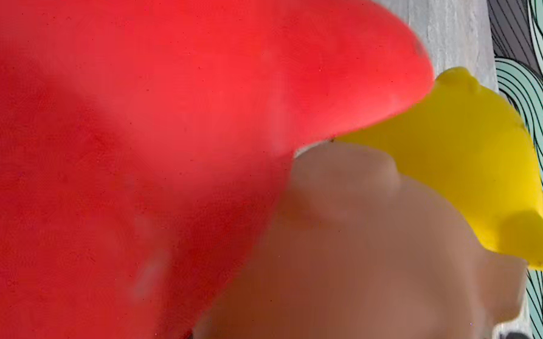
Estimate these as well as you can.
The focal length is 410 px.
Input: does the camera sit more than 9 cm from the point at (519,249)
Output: Yes.
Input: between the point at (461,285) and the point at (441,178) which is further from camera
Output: I'd go with the point at (441,178).
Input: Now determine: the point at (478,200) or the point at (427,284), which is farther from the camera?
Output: It would be the point at (478,200).
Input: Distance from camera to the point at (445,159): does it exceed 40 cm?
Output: No.
